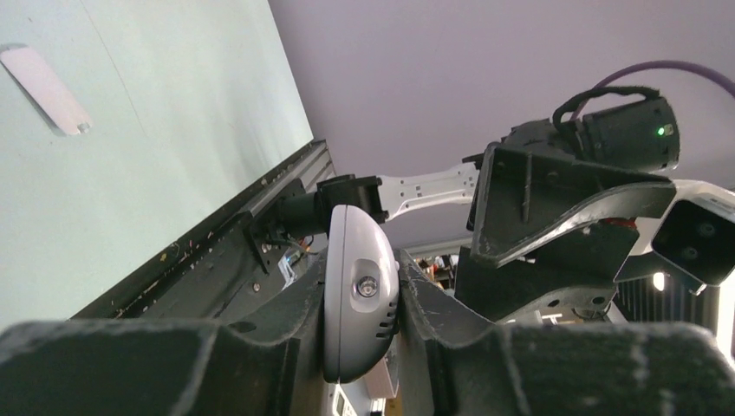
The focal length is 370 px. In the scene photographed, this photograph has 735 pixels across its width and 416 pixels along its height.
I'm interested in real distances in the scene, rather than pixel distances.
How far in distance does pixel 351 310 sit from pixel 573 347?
0.203ft

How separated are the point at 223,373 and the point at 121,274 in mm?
309

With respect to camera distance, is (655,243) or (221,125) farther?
(221,125)

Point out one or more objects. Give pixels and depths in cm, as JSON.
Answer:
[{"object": "small white cover plate", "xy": [42, 88], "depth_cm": 25.8}]

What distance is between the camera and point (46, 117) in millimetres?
257

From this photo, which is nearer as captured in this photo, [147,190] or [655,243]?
[655,243]

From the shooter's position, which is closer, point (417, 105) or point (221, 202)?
point (221, 202)

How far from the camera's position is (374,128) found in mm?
770

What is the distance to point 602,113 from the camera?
0.937ft

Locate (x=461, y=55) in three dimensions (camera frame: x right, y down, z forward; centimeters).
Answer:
(17.0, -28.4, 69.2)

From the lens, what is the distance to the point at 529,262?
244 millimetres

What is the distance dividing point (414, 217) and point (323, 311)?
29.75 inches

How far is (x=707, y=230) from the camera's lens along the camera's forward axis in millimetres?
220

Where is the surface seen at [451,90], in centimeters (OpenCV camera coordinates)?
(15.6, -22.8, 71.9)

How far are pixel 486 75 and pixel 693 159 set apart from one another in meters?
0.428

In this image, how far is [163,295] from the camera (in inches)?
12.70

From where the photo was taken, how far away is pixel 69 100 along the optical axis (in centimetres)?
27.3

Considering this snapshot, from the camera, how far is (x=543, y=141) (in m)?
0.287
